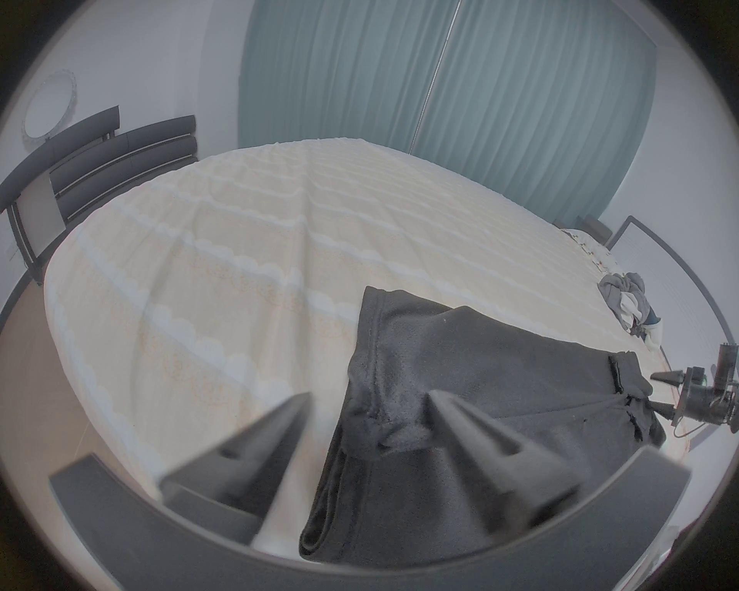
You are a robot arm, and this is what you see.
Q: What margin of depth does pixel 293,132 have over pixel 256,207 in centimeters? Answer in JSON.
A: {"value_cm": 109.0}
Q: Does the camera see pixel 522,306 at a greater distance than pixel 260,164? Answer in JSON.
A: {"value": false}
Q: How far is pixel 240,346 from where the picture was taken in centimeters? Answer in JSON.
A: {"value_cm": 11.0}
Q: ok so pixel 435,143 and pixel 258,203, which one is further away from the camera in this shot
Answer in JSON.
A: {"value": "pixel 435,143"}
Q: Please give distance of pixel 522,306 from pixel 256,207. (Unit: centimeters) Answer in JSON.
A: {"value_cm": 37.0}
